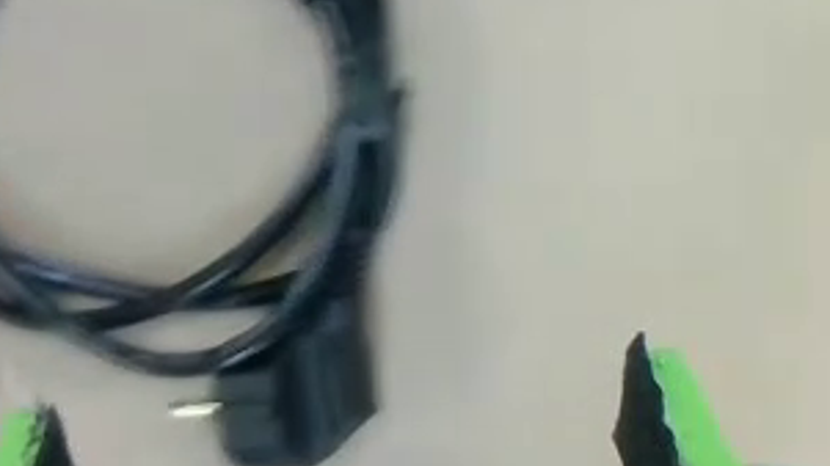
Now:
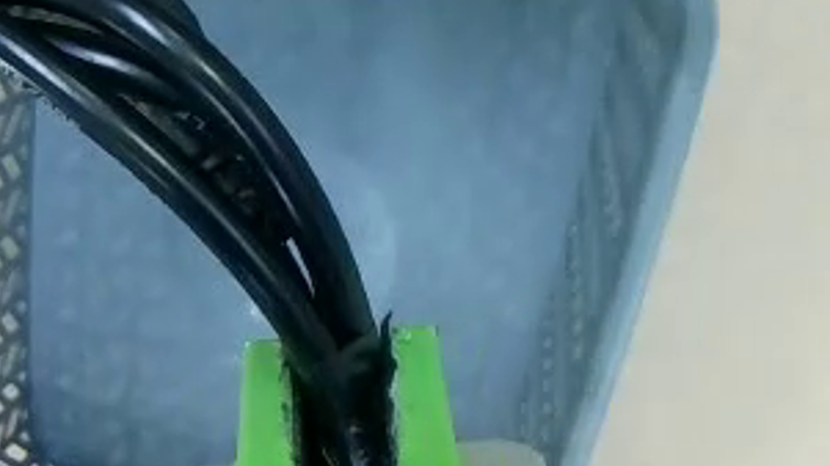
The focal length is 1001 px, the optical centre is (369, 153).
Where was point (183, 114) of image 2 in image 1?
moved
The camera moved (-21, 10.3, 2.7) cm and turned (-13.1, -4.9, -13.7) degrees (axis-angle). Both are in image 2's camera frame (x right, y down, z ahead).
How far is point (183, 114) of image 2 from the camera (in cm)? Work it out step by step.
Match in image 1: it moved, so can't triangulate
Estimated depth ≈ 13.3 cm
